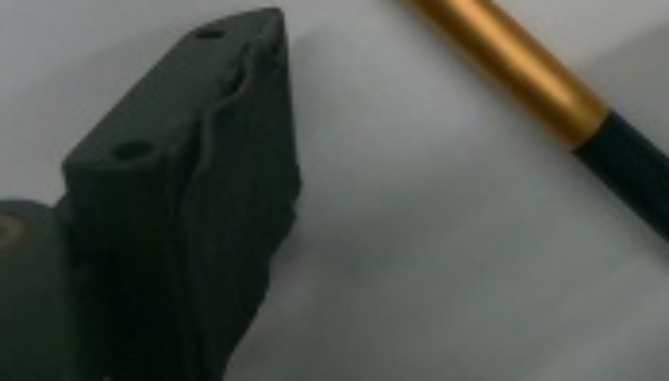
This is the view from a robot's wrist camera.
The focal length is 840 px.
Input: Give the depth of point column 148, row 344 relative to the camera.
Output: around 3.1 inches
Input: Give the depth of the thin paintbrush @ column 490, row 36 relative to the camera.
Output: around 4.1 inches
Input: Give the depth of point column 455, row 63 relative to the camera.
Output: around 4.3 inches
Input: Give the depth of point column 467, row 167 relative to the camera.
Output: around 4.3 inches
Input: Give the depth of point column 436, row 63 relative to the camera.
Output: around 4.3 inches
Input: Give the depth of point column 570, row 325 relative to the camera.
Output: around 4.4 inches
